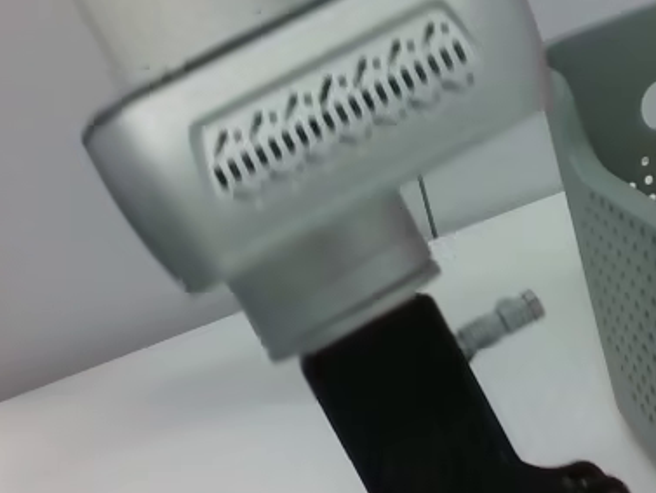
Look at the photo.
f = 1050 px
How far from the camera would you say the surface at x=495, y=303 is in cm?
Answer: 69.3
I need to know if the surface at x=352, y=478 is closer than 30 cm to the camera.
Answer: nope
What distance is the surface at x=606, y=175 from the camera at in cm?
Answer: 41.4
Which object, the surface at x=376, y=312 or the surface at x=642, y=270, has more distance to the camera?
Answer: surface at x=642, y=270
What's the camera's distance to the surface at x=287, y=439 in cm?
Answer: 60.9
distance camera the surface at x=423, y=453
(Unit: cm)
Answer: 33.2
